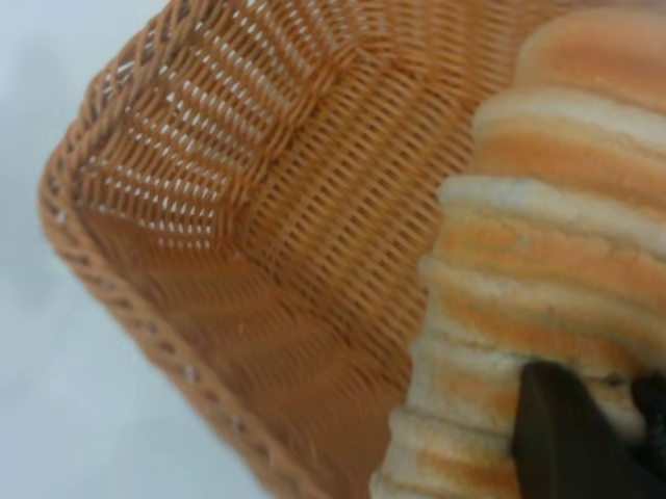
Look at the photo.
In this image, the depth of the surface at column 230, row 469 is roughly 30.6 cm.
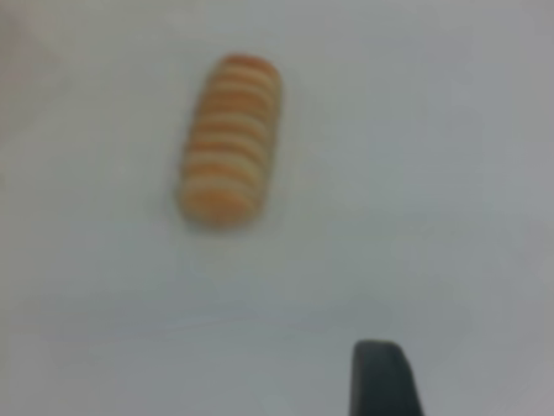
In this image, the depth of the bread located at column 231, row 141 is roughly 51.1 cm.
